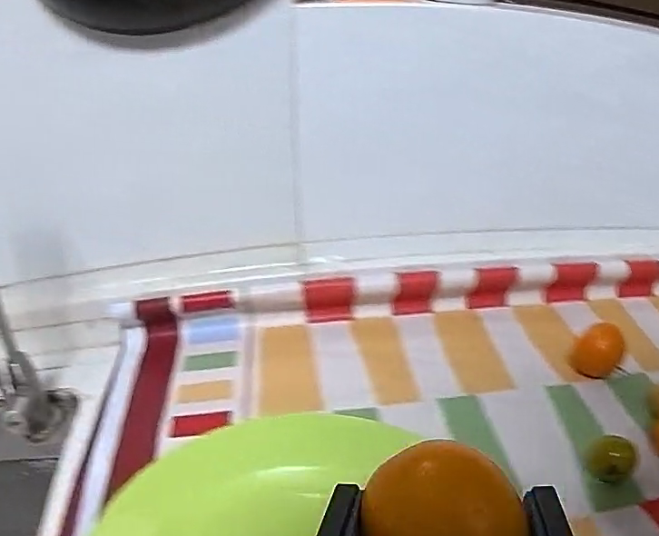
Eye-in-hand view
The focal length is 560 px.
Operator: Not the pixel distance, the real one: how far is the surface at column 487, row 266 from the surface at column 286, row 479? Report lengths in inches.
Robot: About 9.7 in
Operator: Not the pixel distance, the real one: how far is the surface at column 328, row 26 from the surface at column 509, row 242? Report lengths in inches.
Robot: About 9.2 in
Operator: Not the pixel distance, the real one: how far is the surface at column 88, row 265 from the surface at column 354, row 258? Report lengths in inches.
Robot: About 8.8 in
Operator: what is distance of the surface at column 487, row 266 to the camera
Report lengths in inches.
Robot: About 17.4 in
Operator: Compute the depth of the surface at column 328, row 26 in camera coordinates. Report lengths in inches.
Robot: About 14.7 in
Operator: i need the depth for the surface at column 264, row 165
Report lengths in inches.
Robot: About 16.4 in
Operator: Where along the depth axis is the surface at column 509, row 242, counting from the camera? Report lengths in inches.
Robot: About 18.1 in
